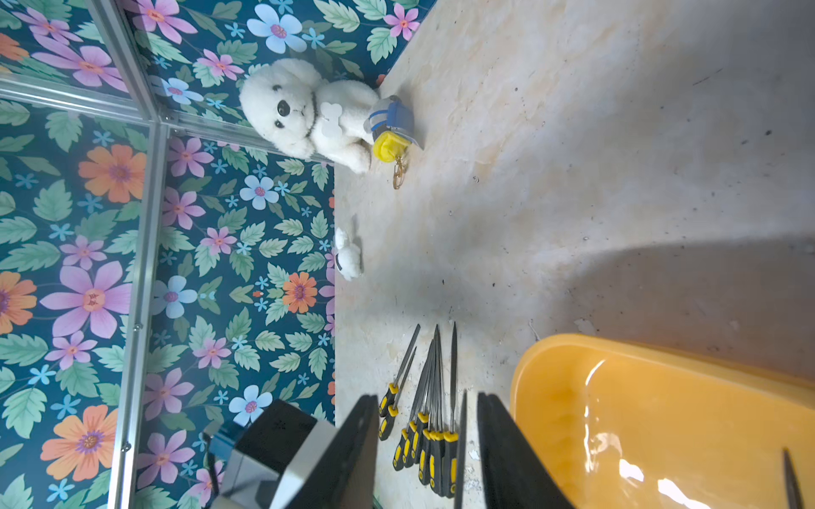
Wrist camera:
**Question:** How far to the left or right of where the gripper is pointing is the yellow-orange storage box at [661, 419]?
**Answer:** 144 mm to the right

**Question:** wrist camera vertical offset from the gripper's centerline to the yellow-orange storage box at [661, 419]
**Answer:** 75 mm down

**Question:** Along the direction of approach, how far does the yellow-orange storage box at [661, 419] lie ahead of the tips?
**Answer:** ~49 mm

